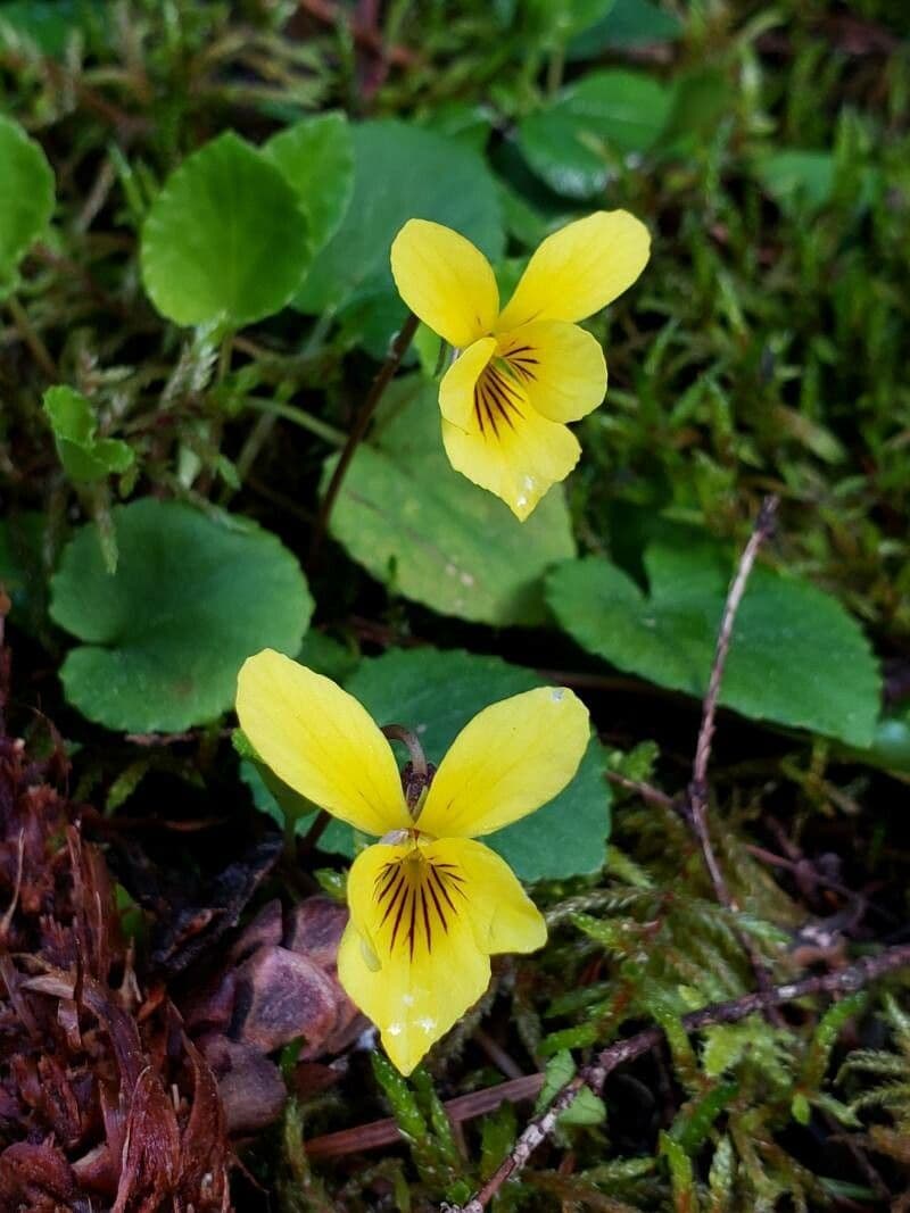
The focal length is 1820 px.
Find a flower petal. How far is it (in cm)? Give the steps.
Position in the image: (410, 947)
Endpoints: (402, 846), (412, 1069)
Size in pixels = sqrt((412 - 402)^2 + (1069 - 846)^2) = 223 px
True size: about 1.1 cm
Distance from the camera = focal length * true size / size in pixels = 1820 * 1.1 / 223 = 9.0 cm
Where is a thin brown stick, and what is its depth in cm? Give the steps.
Position in the image: (713, 696)
Endpoints: (717, 897), (764, 500)
Size in pixels = sqrt((764 - 717)^2 + (897 - 500)^2) = 400 px
True size: about 2.6 cm
Distance from the camera = focal length * true size / size in pixels = 1820 * 2.6 / 400 = 11.8 cm
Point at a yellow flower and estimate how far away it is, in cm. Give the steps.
Position in the image: (419, 846)
Endpoints: (328, 678), (470, 1006)
Size in pixels = sqrt((470 - 328)^2 + (1006 - 678)^2) = 357 px
True size: about 1.7 cm
Distance from the camera = focal length * true size / size in pixels = 1820 * 1.7 / 357 = 8.7 cm
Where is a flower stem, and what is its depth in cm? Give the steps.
Position in the image: (361, 428)
Endpoints: (309, 561), (412, 313)
Size in pixels = sqrt((412 - 309)^2 + (561 - 313)^2) = 269 px
True size: about 1.6 cm
Distance from the camera = focal length * true size / size in pixels = 1820 * 1.6 / 269 = 10.8 cm
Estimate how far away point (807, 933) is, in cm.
11.6
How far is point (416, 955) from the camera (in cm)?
9.0
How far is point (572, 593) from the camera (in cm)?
12.3
